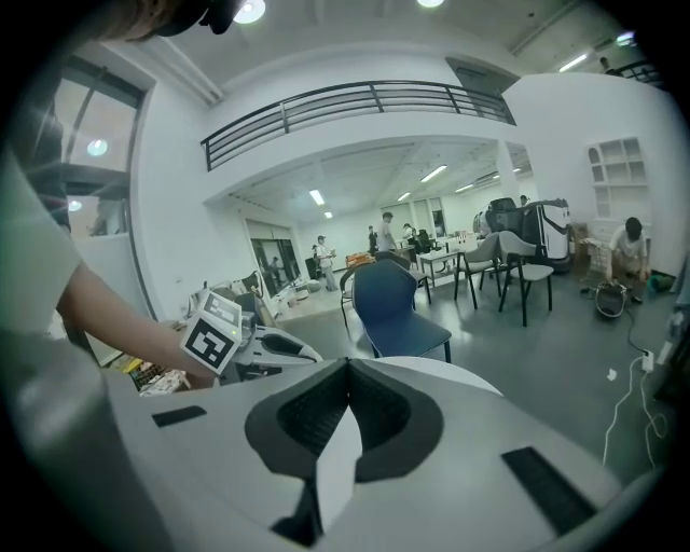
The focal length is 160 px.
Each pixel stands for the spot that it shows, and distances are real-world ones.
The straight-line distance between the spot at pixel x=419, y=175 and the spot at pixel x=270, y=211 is 15.5 ft.
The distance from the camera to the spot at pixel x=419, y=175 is 14.0 ft.
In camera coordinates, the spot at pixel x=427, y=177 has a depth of 12.9 ft.
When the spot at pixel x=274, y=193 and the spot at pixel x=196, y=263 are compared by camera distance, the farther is the spot at pixel x=274, y=193.
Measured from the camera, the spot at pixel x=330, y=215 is 17.7 ft away.
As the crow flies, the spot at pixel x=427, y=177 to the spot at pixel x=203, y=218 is 17.4 ft.
